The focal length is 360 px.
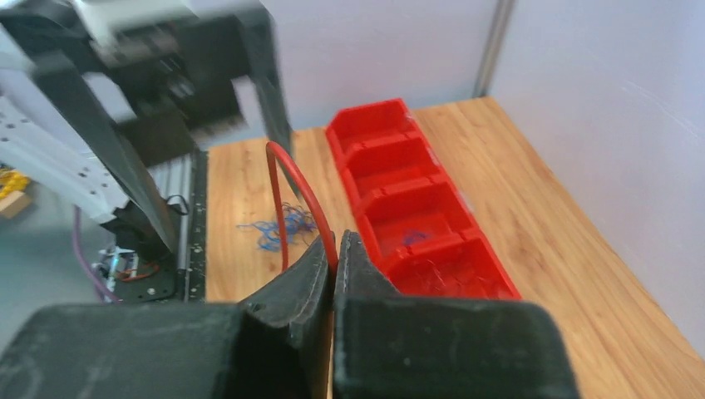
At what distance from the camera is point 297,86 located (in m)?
0.807

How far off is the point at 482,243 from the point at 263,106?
42.3cm

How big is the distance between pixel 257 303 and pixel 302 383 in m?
0.018

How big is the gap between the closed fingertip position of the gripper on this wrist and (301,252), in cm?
50.7

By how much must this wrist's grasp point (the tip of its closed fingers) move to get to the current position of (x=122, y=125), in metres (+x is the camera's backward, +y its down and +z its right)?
(-0.083, -0.066, -0.143)

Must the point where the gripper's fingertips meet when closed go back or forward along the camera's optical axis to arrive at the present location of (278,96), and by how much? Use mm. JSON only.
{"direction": "forward", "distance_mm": 98}

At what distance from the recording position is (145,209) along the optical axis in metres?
0.223

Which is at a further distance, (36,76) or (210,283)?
(210,283)

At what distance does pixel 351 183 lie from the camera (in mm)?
681

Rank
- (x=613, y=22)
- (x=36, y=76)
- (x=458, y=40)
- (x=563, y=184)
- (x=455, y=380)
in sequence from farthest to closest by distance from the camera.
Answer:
1. (x=458, y=40)
2. (x=563, y=184)
3. (x=613, y=22)
4. (x=36, y=76)
5. (x=455, y=380)

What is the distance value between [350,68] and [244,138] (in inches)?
11.67

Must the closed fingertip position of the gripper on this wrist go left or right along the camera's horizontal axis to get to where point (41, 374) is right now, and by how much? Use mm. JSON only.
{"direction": "left", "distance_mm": 21}

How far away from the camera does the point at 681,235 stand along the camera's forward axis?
504 mm

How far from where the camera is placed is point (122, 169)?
216 millimetres

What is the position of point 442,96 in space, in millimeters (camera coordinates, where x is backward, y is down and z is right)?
(-925, -264, 243)

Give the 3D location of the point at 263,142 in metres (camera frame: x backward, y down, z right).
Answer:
(-0.828, -0.128, -0.199)

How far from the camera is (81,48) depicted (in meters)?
0.206

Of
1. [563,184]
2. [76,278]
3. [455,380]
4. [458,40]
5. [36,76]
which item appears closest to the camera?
[455,380]

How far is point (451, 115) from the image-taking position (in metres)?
0.862

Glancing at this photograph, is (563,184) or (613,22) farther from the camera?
(563,184)

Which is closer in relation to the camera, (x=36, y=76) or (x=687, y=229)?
(x=36, y=76)

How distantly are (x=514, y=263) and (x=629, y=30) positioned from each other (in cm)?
39.1

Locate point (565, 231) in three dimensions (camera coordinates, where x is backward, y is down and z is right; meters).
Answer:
(-0.647, 0.062, 0.396)

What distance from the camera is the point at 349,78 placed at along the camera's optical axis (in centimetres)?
82.5

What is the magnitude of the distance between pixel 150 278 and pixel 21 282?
9.23 inches

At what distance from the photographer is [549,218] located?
666mm

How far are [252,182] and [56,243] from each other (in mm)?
380
